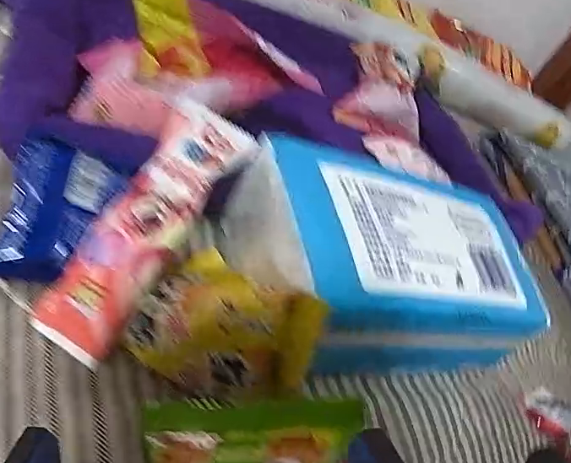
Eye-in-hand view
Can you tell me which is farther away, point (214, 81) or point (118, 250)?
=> point (214, 81)
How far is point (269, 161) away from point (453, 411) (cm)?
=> 15.8 centimeters
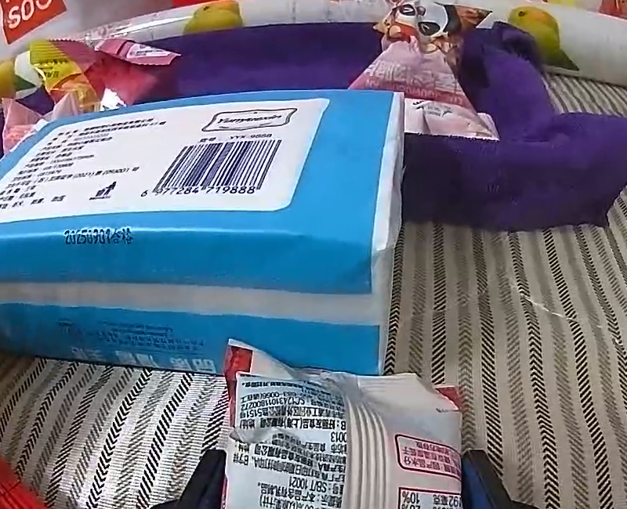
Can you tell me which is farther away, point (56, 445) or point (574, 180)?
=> point (574, 180)
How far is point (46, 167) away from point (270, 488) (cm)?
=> 12.8 centimeters
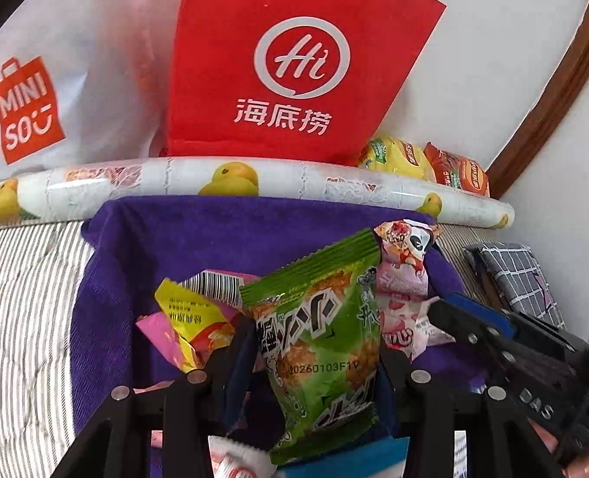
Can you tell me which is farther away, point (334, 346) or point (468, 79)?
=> point (468, 79)
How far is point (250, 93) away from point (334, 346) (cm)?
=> 22.6 centimeters
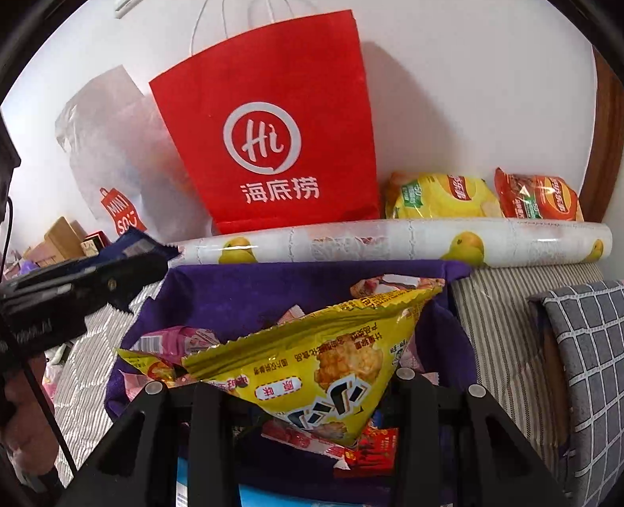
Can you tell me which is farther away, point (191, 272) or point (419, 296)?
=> point (191, 272)
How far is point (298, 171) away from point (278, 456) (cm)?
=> 26.9 centimeters
